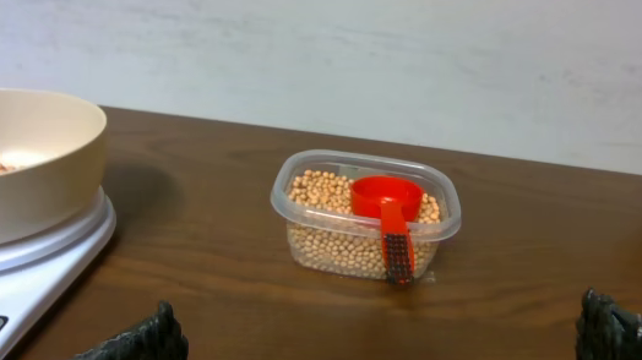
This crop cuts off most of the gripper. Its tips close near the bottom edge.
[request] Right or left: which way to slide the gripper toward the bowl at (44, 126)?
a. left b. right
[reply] a. left
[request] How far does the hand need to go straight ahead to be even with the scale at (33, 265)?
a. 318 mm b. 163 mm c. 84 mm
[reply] b. 163 mm
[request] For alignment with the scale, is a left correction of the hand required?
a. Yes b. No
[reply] a. Yes
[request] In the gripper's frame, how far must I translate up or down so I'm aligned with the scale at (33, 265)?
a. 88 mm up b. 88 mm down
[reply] b. 88 mm down
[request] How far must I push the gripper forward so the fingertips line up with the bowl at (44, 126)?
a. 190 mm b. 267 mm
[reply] b. 267 mm
